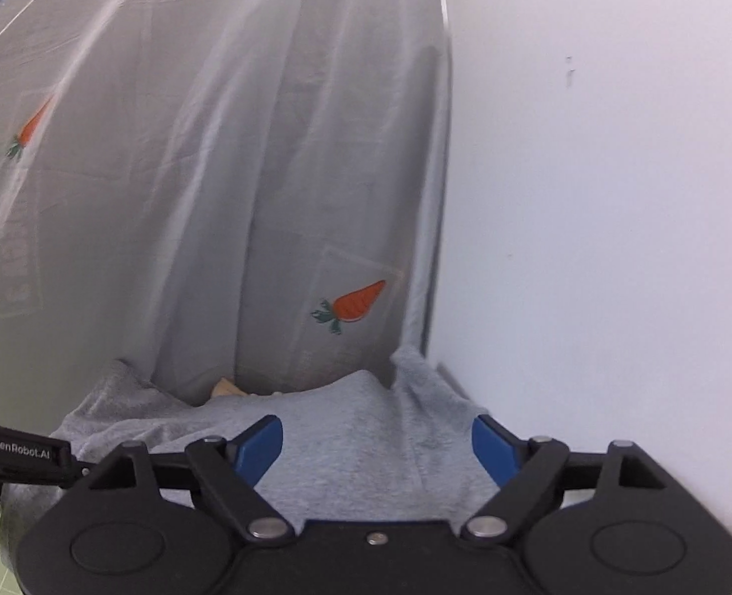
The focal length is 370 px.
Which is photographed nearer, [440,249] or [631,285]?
[631,285]

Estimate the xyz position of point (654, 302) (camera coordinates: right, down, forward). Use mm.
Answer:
(114, -1, 116)

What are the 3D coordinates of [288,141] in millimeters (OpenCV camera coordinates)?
(-60, -121, 266)

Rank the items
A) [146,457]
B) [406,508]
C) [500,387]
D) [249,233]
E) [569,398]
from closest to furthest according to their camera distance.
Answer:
[146,457] < [569,398] < [406,508] < [500,387] < [249,233]

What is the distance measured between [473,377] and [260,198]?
20.9cm

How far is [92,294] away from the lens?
0.261 meters

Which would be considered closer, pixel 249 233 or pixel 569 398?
pixel 569 398

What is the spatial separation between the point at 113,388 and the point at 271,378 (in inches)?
6.03

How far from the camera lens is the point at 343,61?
0.839 feet

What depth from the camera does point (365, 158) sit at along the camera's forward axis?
28.2 cm

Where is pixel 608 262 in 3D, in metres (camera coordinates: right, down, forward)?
(0.106, -0.018, 0.140)

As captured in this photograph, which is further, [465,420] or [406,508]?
[465,420]

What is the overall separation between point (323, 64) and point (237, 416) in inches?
11.44

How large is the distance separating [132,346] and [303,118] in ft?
0.781

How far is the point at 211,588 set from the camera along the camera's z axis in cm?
3.7

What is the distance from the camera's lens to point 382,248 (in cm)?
31.1

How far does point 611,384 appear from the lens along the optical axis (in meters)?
0.136

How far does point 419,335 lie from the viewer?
1.069 ft

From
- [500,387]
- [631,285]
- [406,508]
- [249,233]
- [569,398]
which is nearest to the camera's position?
[631,285]

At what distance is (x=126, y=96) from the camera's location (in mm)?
227

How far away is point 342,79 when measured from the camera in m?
0.259

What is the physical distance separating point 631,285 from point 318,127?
0.238m

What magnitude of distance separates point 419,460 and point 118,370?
263mm
